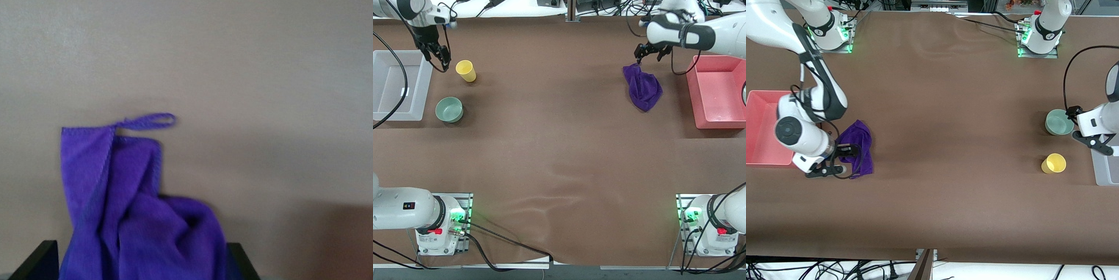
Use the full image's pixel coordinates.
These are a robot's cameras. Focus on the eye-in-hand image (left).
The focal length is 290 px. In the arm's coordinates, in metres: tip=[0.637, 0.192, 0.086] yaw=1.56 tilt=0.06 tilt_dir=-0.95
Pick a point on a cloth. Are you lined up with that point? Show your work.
Cloth: at (140, 217)
Spot straight below the gripper: (152, 207)
Gap right in the image: about -0.010 m
Gap up in the image: about -0.007 m
Image right, in the arm's axes = (cos(yaw), sin(yaw)) = (cos(1.56), sin(1.56)) = (0.011, 1.000)
Image up, in the arm's axes = (-sin(yaw), cos(yaw)) = (-1.000, 0.011)
Move = gap right * image right + gap up * image up = -0.010 * (0.011, 1.000) + (-0.007) * (-1.000, 0.011) = (0.007, -0.010) m
New position = tip + move = (0.637, 0.192) + (0.007, -0.010) = (0.644, 0.182) m
Length of the move = sqrt(0.007^2 + (-0.010)^2) = 0.012 m
Lined up (within 0.02 m)? 0.012 < 0.02, so yes
